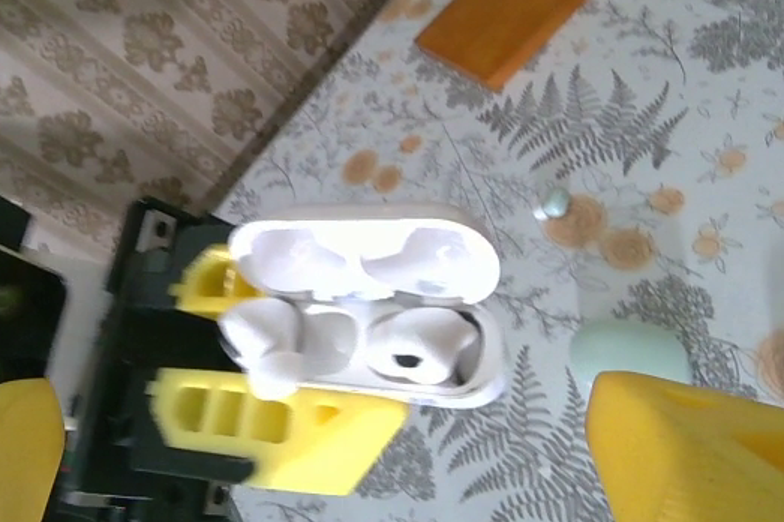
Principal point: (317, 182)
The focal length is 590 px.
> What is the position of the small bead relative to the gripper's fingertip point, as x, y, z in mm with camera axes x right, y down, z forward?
(162, -20, 309)
